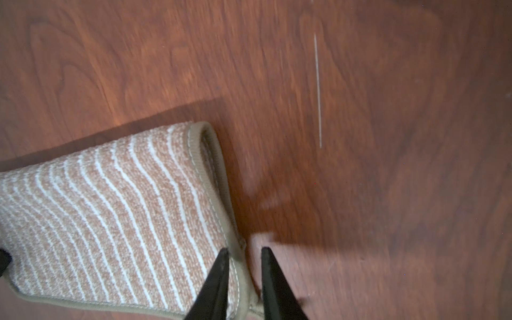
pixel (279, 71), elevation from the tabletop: 0 millimeters
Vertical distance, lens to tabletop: 92 millimeters
